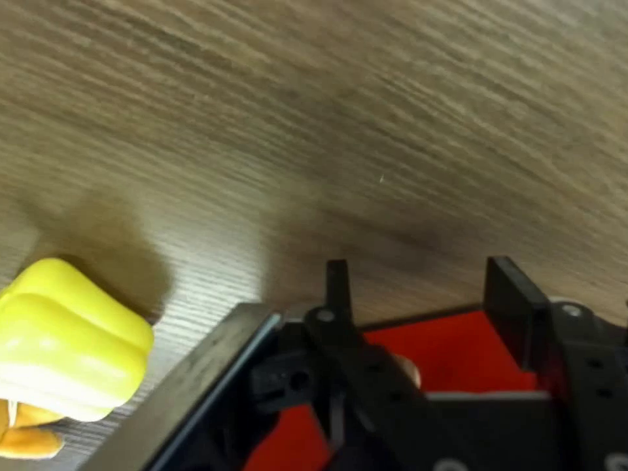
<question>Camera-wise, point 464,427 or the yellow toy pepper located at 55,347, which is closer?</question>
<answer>Point 464,427.</answer>
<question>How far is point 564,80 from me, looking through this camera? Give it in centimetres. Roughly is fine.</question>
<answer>16 cm.</answer>
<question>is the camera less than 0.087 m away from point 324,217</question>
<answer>No.</answer>
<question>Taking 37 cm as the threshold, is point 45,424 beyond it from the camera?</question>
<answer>No.</answer>
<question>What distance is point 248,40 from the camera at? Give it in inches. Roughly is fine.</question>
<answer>6 in.</answer>
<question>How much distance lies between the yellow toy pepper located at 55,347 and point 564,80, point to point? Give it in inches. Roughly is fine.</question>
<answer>8 in.</answer>
